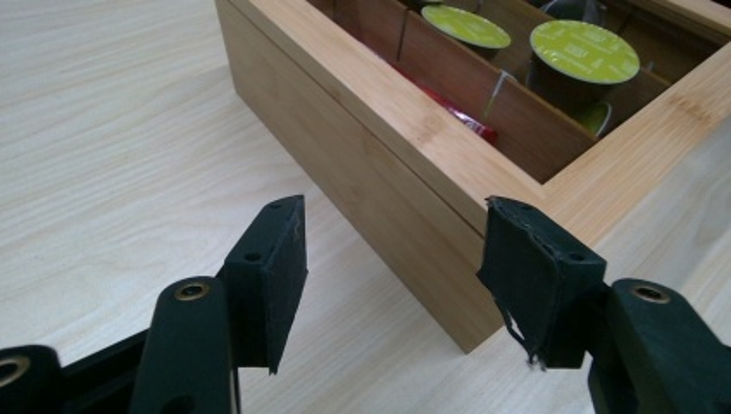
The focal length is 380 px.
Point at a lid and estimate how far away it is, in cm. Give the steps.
Location: (576, 47)
Endpoints: (531, 34), (638, 69)
Apparent size = sqrt((638 - 531)^2 + (69 - 34)^2) = 113 px
Physical size: about 5.3 cm
Depth = focal length * physical size / apparent size = 380 * 5.3 / 113 = 17.8 cm
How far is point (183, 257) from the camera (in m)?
0.193
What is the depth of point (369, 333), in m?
0.179
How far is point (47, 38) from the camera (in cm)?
28.9
